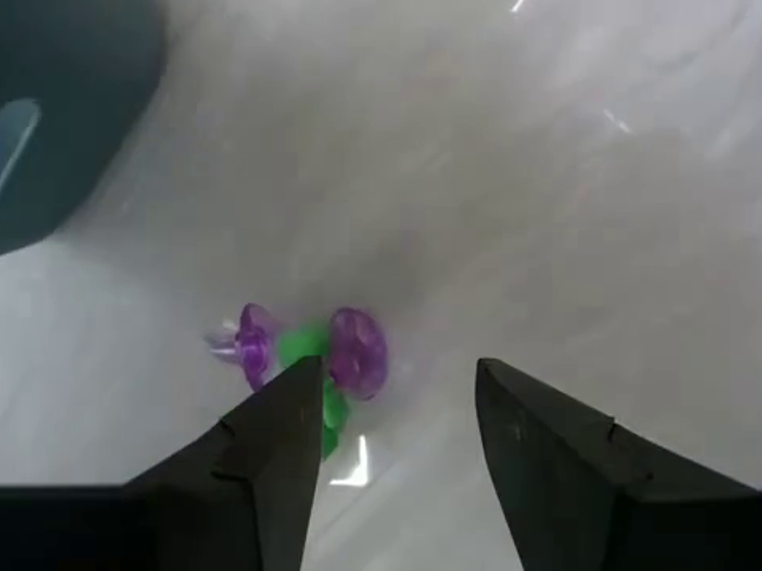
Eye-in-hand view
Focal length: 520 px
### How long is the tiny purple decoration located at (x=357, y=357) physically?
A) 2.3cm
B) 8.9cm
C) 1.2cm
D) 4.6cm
A)

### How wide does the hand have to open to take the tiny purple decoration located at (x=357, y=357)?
1.4cm

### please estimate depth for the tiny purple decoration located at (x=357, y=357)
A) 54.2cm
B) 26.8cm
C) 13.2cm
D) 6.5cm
C)

